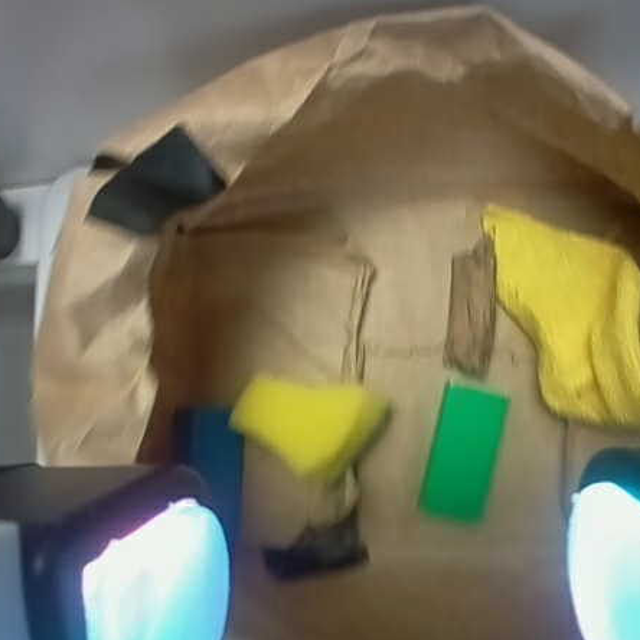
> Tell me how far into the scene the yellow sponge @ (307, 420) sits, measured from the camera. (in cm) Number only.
19.7
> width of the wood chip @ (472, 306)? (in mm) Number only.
22
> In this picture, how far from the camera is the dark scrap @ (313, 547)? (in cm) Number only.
21.8
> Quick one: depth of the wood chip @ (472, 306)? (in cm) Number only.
22.2
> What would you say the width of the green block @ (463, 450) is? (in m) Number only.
0.031
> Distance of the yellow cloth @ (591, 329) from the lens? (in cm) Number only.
20.9
